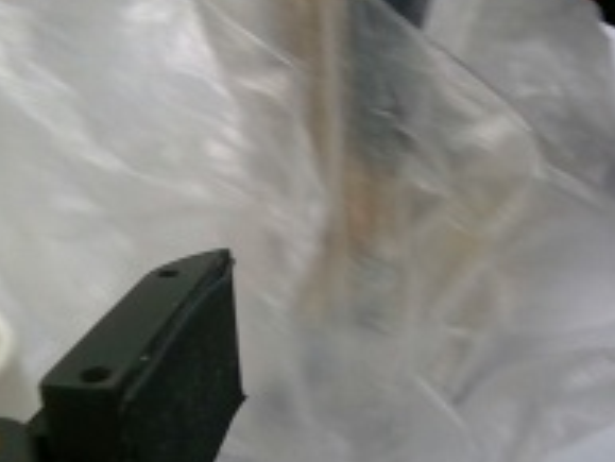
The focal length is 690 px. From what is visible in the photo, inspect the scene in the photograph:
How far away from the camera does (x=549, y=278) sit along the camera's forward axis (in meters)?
0.245

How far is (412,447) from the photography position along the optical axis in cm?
19.2

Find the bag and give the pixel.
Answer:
[403,297]

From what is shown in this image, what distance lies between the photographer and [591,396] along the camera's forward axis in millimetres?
206

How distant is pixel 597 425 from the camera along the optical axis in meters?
0.199

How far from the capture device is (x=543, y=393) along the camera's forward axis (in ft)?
0.678
